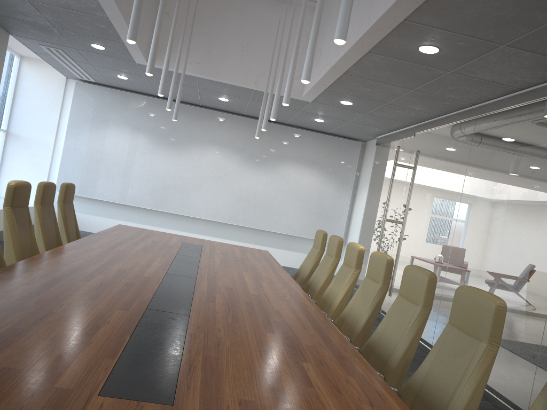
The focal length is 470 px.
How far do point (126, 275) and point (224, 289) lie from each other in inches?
30.6

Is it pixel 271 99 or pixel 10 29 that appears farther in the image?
pixel 10 29

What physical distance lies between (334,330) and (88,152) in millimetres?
8766

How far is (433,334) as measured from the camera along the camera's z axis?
21.5 feet

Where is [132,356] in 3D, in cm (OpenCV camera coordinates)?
(-62, 66, 207)

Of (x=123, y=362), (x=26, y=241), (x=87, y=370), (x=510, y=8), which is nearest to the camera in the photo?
(x=87, y=370)

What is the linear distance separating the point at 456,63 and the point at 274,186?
632cm

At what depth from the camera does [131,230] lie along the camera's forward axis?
21.6 ft

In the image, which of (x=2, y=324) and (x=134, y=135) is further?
(x=134, y=135)

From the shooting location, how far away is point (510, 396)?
190 inches

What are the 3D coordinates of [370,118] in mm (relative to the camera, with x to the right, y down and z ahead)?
(1788, -1582, 8686)

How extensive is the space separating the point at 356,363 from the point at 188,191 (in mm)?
8601

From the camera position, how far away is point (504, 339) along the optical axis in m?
5.08

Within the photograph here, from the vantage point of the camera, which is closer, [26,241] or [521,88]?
[26,241]

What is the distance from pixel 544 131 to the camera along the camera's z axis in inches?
200

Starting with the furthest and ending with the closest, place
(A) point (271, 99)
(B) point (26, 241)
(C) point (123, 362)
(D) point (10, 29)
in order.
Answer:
1. (D) point (10, 29)
2. (A) point (271, 99)
3. (B) point (26, 241)
4. (C) point (123, 362)

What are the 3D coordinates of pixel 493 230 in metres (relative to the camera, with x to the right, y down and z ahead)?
(2.62, 0.30, 5.64)

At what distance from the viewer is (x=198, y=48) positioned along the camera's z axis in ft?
25.5

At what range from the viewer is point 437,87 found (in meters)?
6.06

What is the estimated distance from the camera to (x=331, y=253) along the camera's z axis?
228 inches

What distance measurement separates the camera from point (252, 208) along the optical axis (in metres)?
11.0

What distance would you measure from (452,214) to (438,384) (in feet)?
14.2

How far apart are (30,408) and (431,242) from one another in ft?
21.1
